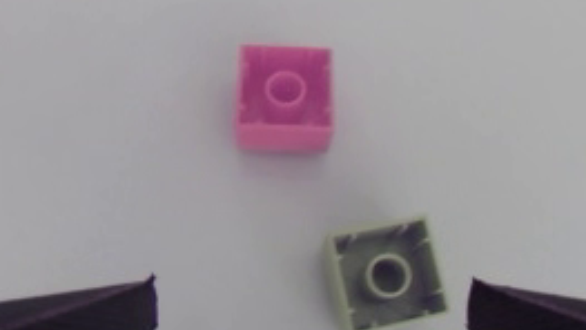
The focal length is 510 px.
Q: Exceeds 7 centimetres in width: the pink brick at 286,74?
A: no
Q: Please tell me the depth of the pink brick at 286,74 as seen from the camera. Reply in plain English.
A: The estimated depth of the pink brick at 286,74 from the camera is 0.167 metres.
